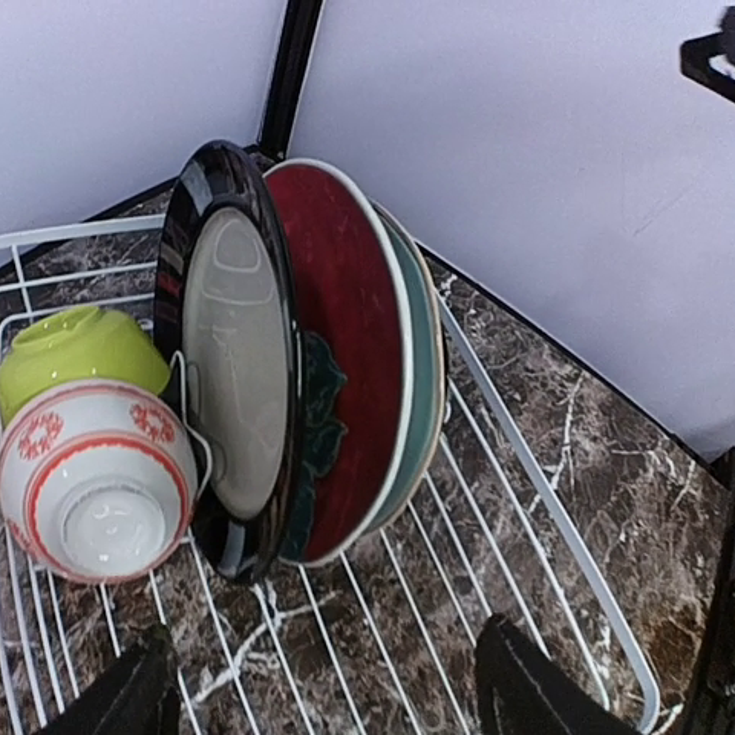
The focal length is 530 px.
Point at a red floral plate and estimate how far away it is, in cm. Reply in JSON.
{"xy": [351, 291], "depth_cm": 24.0}
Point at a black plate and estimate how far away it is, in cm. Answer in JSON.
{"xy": [225, 291], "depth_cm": 26.8}
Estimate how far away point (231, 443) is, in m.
0.28
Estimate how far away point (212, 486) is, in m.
0.30
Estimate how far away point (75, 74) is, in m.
0.38
